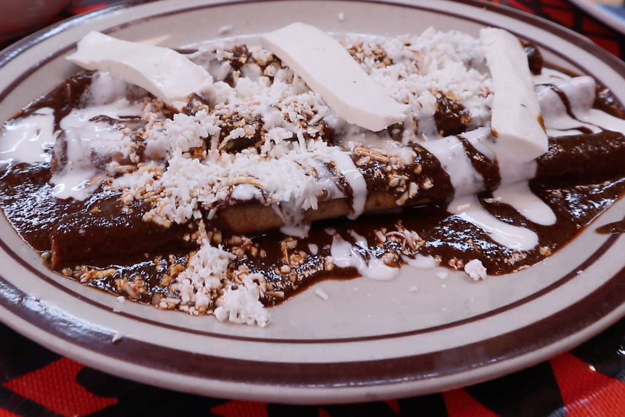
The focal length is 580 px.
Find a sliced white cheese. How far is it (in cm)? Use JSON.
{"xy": [335, 76], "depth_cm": 21.0}
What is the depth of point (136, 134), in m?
0.200
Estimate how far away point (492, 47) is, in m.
0.226
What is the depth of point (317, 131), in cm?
20.2
